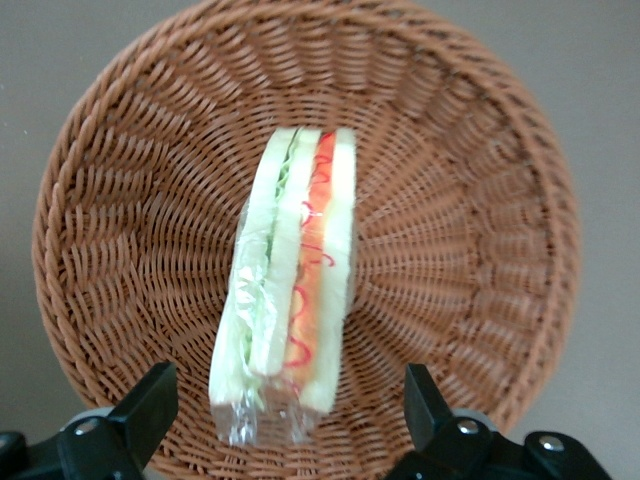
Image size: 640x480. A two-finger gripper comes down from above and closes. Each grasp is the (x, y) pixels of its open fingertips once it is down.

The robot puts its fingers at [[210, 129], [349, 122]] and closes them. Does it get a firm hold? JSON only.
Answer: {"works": false, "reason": "slips"}

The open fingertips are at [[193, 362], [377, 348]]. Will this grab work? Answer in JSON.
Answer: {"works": true}

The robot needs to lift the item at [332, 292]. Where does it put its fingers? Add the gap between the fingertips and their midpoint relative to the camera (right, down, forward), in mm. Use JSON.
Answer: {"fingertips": [[200, 298], [371, 321]], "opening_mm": 73, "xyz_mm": [-16, 28, 165]}

